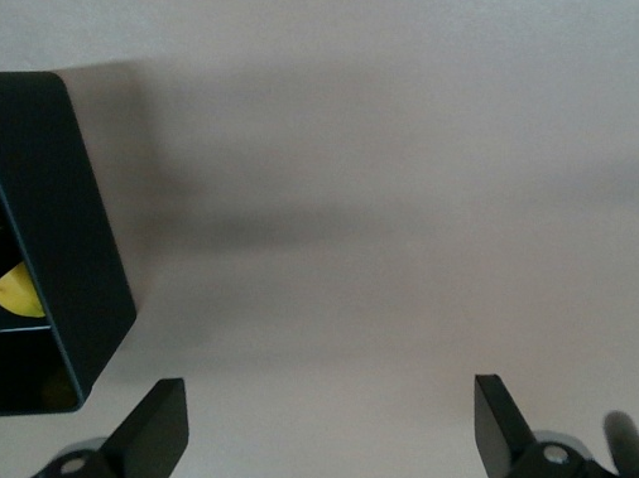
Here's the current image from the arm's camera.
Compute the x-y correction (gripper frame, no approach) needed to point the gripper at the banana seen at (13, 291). 9.4 inches to the left; 0.9 inches down
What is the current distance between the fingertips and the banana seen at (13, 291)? 11.9 inches
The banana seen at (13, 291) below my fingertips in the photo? no
